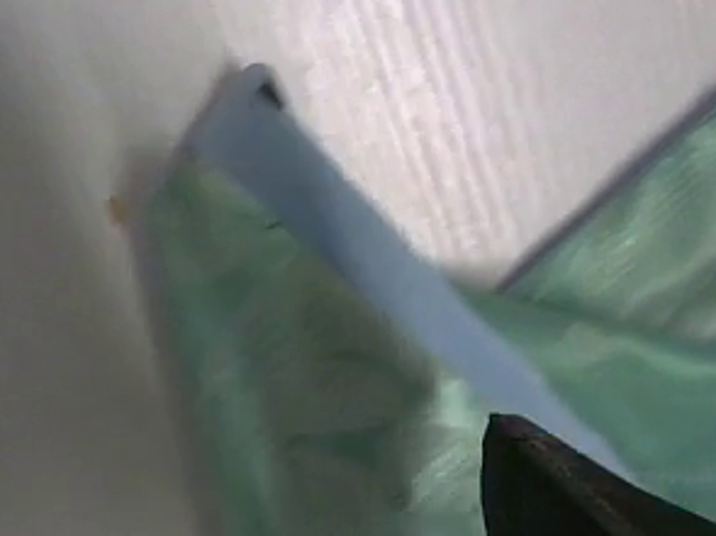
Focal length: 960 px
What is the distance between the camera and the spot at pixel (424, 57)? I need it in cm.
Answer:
Its depth is about 19.5 centimeters.
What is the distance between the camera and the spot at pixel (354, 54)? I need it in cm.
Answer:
Its depth is about 19.2 centimeters.
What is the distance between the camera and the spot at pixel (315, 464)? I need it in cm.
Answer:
Its depth is about 19.5 centimeters.
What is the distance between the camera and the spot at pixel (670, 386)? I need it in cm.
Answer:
Its depth is about 21.0 centimeters.
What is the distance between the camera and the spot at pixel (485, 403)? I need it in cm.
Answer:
Its depth is about 19.8 centimeters.
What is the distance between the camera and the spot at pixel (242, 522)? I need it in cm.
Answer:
Its depth is about 19.8 centimeters.
